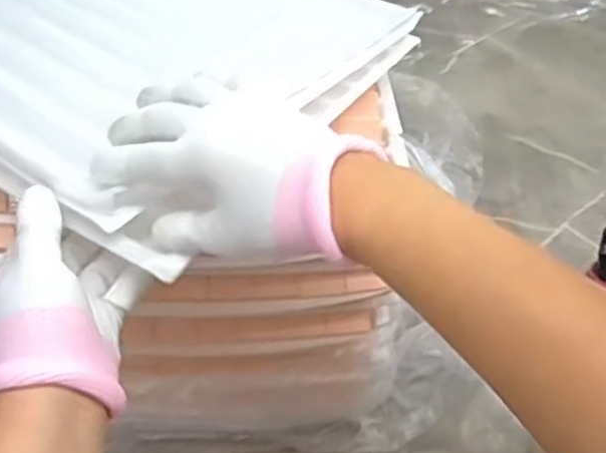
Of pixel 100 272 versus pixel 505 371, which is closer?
pixel 505 371

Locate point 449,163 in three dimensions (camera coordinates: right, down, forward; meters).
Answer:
(0.154, -0.067, 0.783)

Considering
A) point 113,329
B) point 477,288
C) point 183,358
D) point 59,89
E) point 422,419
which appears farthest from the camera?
point 422,419

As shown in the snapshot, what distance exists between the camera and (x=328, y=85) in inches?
19.76

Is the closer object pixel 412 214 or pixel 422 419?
pixel 412 214

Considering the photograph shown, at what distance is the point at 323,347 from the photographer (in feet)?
1.766

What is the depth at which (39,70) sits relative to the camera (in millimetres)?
471

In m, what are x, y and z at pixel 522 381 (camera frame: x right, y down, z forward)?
(0.090, 0.063, 0.319)

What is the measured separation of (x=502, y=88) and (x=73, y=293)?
0.782m

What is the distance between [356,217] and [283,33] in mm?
264

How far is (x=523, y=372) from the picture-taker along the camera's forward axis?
0.317 m

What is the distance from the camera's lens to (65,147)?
41.6cm

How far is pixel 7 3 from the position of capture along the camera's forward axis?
1.747 feet

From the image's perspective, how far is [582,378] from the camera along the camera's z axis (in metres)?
0.307

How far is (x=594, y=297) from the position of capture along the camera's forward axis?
1.034 feet

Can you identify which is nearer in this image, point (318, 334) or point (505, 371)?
point (505, 371)

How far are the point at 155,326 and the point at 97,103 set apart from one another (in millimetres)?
170

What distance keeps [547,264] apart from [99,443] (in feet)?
0.686

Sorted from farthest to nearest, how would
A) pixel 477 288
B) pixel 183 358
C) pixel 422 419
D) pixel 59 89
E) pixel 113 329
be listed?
pixel 422 419, pixel 183 358, pixel 59 89, pixel 113 329, pixel 477 288

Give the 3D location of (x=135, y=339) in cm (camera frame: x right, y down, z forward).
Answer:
(-11.8, 7.9, 52.7)

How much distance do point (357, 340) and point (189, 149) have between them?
0.820 feet

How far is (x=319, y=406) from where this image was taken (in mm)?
569

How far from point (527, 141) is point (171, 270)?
2.024 feet
